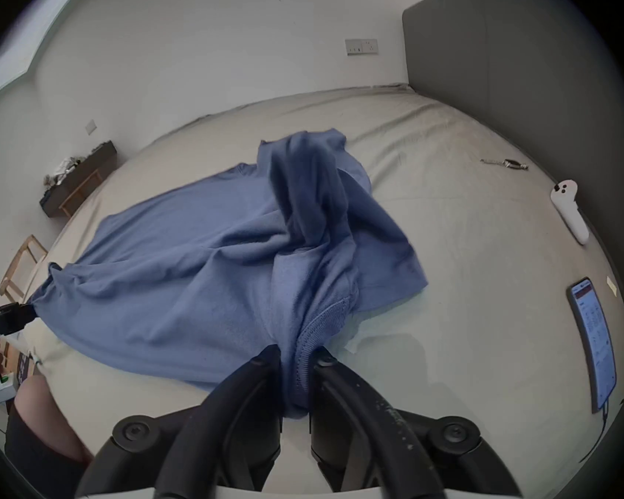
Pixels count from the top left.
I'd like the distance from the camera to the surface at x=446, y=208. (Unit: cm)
The surface at x=446, y=208 sits about 21 cm away.

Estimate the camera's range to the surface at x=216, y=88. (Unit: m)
Somewhere near 0.95 m.

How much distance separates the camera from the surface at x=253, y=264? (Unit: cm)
It's about 18 cm away.

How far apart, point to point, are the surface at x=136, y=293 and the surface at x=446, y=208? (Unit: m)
Around 0.38 m.

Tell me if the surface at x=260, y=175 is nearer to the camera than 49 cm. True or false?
true

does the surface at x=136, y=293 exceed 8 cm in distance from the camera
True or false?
true

